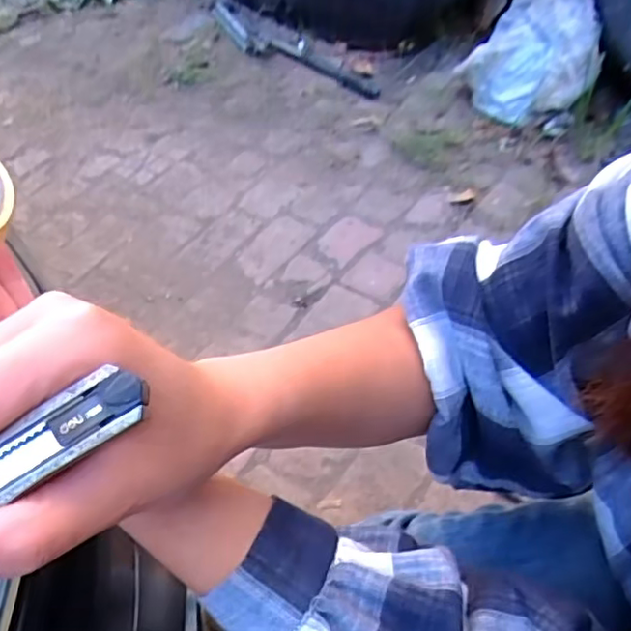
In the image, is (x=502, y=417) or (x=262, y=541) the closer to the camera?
(x=262, y=541)

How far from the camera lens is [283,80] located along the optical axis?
1.79m

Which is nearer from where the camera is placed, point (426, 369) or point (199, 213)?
point (426, 369)

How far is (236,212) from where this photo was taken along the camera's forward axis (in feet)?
4.64

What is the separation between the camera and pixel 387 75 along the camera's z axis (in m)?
1.73

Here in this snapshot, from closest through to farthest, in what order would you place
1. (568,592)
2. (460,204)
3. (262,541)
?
(262,541) < (568,592) < (460,204)

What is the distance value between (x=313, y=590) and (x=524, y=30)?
154.8cm

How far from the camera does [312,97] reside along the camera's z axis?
1.73m

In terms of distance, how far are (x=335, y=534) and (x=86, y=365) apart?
0.602 ft

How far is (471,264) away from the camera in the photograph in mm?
363

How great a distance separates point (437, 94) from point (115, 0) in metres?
1.30

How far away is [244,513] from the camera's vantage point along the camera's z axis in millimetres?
297

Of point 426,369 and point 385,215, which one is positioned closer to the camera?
point 426,369

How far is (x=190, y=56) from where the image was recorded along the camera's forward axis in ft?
6.29

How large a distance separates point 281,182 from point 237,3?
3.143 ft

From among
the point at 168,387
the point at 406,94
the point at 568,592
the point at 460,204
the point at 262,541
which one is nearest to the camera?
the point at 168,387

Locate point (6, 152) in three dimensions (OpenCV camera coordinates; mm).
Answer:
(-840, -441, 1697)

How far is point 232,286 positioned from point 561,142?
0.82 meters

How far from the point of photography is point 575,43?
4.670ft

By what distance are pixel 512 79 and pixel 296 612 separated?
58.41 inches

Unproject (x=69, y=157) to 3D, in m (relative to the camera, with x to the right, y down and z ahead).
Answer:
(-0.622, -0.395, 1.578)

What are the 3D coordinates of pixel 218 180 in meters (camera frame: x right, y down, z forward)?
(-0.230, -0.320, 1.490)

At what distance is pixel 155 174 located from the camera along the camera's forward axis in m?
1.55
